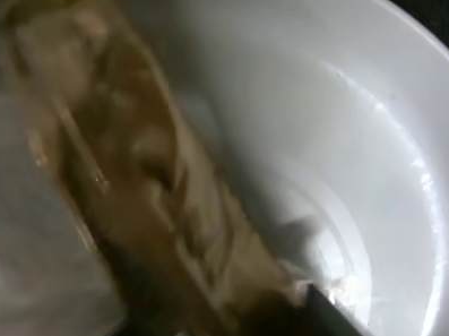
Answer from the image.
How far are the fingers' ends from the shiny gold-brown wrapper strip at (x=139, y=179)?
(A) 4.2 centimetres
(B) 16.9 centimetres
(C) 8.4 centimetres
Answer: A
The plate at (x=411, y=133), relative to the gripper: left side or right side?
(A) left
(B) right
Answer: B
In gripper-forward terms, how far away is the plate at (x=411, y=133) from the tips (cm)?
Answer: 2.0 centimetres
